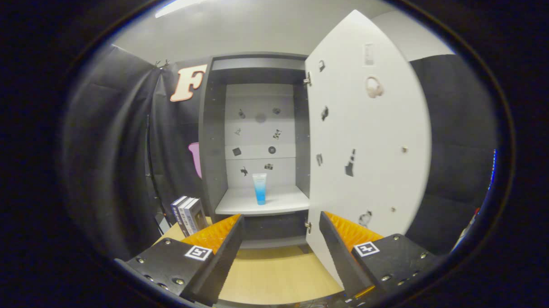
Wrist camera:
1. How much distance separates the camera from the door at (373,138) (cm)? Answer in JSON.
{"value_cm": 20.1}
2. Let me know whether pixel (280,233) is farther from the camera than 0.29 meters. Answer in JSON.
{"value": true}
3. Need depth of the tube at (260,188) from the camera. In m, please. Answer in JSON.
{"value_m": 0.512}
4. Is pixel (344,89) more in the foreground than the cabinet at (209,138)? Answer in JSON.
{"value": true}
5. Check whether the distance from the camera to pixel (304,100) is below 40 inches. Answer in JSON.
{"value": true}
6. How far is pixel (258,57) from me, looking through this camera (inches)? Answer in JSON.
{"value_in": 16.3}
